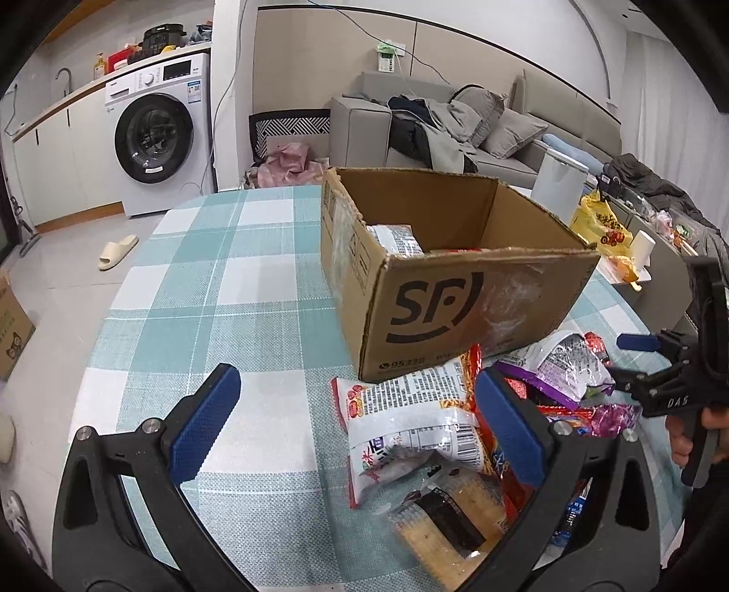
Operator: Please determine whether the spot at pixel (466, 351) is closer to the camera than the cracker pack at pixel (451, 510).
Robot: No
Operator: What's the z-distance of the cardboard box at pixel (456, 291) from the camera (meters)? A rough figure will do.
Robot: ~0.14 meters
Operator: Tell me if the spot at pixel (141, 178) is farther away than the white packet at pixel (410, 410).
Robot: Yes
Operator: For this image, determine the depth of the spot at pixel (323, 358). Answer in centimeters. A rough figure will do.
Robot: ~20 centimeters
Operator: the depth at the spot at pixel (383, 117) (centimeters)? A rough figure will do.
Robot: ~101 centimeters
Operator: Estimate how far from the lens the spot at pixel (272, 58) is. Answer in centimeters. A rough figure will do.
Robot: ~123 centimeters
